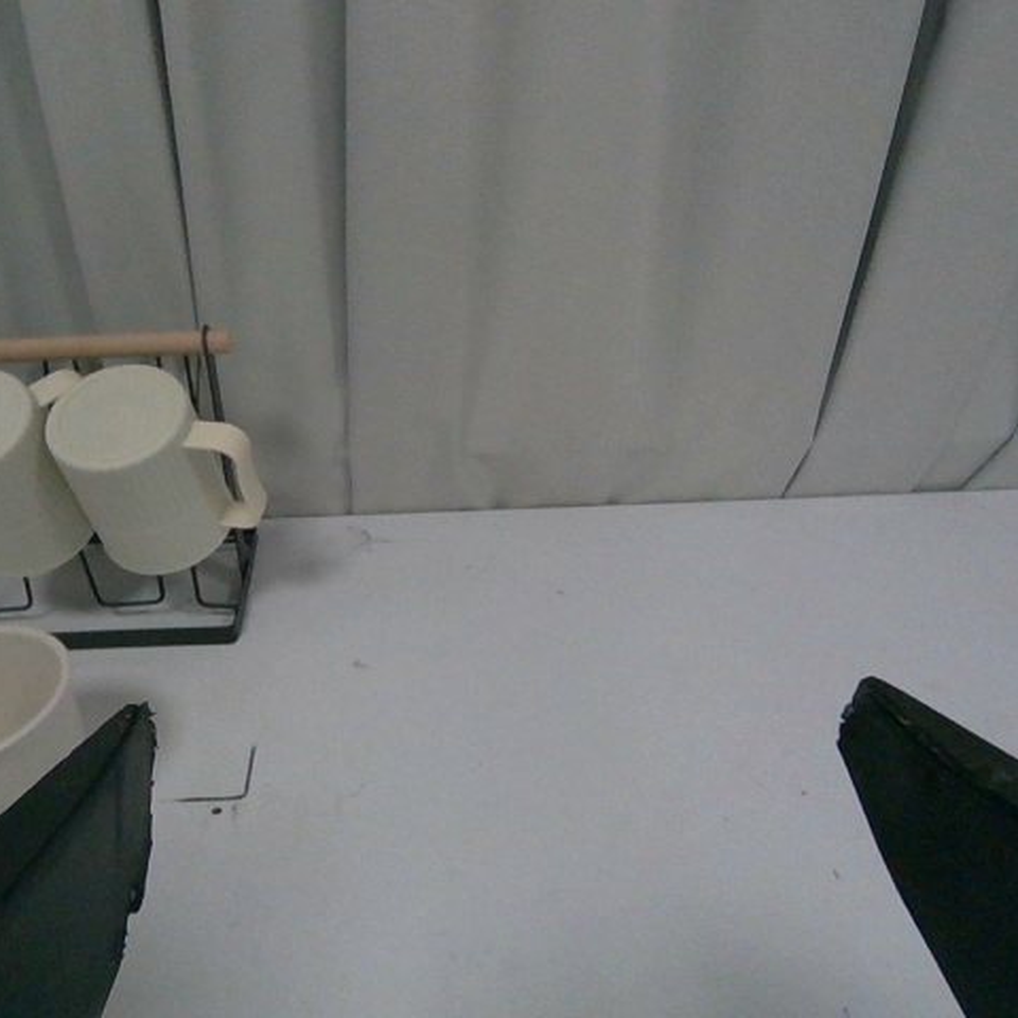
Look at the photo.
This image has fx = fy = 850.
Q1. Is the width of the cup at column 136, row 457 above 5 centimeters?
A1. yes

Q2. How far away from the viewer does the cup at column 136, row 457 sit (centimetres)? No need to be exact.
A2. Close to 42 centimeters.

